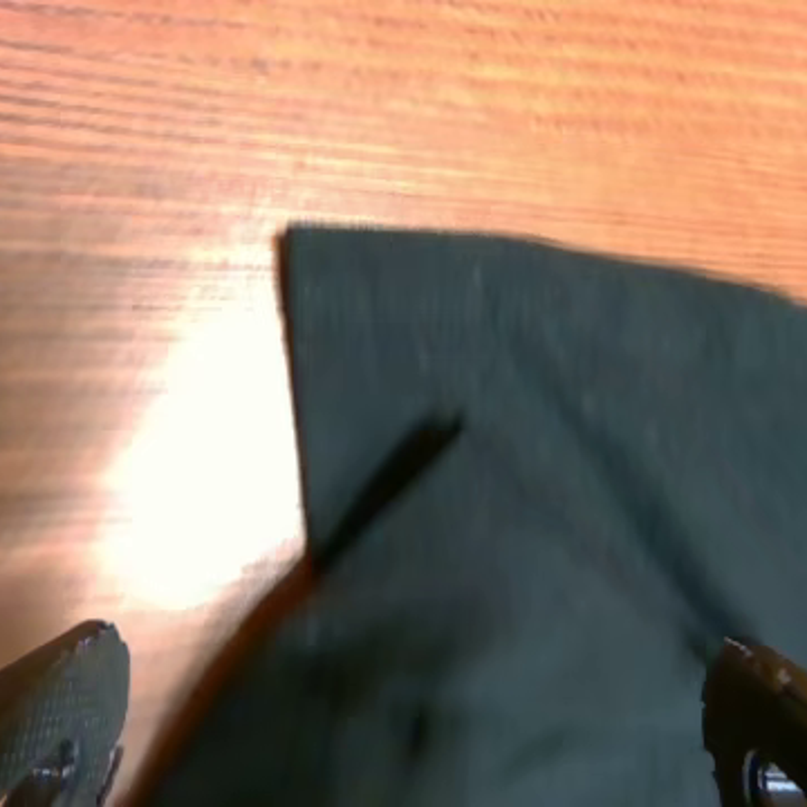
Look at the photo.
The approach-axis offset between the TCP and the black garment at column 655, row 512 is 85 mm.
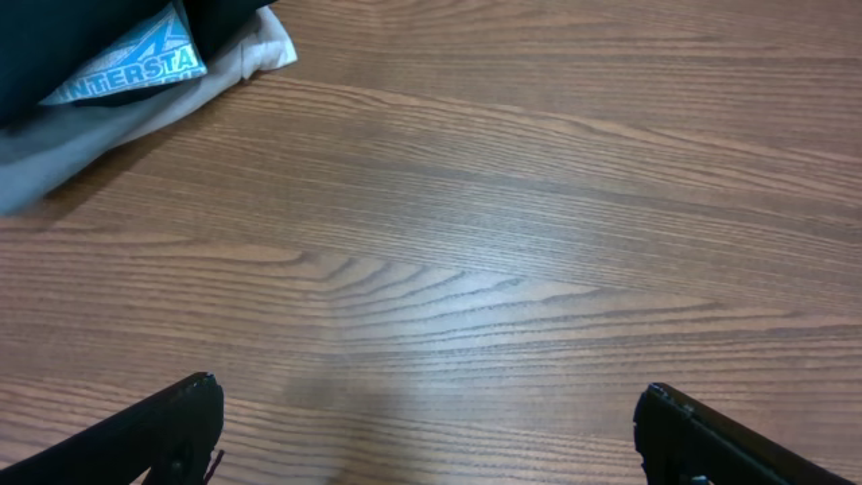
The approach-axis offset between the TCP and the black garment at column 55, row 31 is 205 mm.
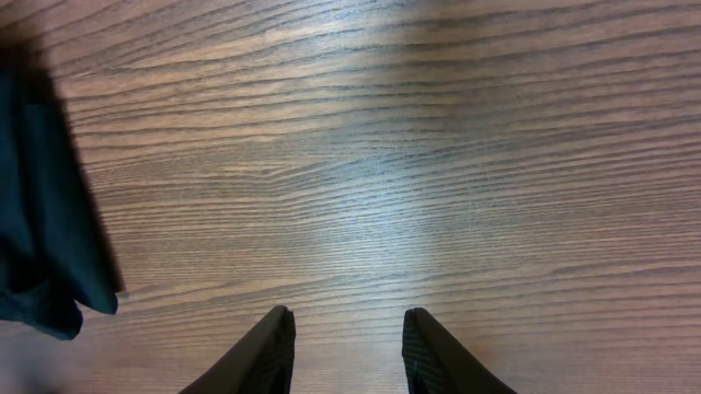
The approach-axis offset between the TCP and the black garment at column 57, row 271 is 147 mm.
